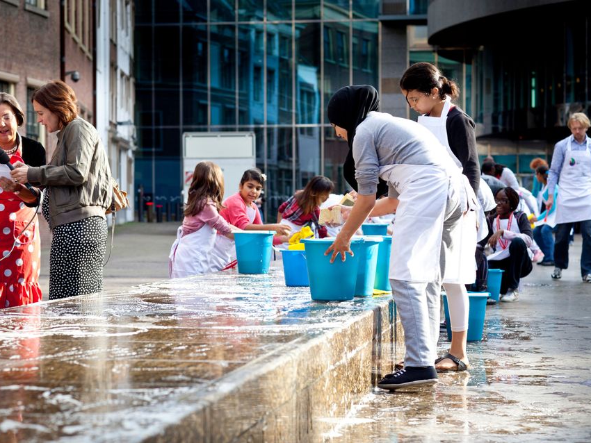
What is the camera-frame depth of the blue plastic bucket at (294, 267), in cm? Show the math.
Edge pixels: (292, 250), (297, 286)
Actual span across the line of sight ≈ 22.3 cm
Span in the image = √((297 − 292)² + (286 − 250)²) = 36 px
Focal length ≈ 1000 px
Distance = focal length × actual span / span in the image = 1000 × 22.3 / 36 = 619.4 cm
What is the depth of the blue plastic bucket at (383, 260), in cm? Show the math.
Edge pixels: (383, 236), (382, 290)
Actual span across the line of sight ≈ 32.8 cm
Span in the image = √((383 − 382)² + (290 − 236)²) = 54 px
Distance = focal length × actual span / span in the image = 1000 × 32.8 / 54 = 607.4 cm
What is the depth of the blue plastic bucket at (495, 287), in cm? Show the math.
Edge pixels: (498, 268), (495, 301)
Actual span across the line of sight ≈ 30.2 cm
Span in the image = √((498 − 495)² + (301 − 268)²) = 33 px
Distance = focal length × actual span / span in the image = 1000 × 30.2 / 33 = 915.2 cm
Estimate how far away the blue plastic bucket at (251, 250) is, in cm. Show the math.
Edge pixels: (253, 230), (253, 274)
Actual span across the line of sight ≈ 30.9 cm
Span in the image = 274 − 230 = 44 px
Distance = focal length × actual span / span in the image = 1000 × 30.9 / 44 = 702.3 cm
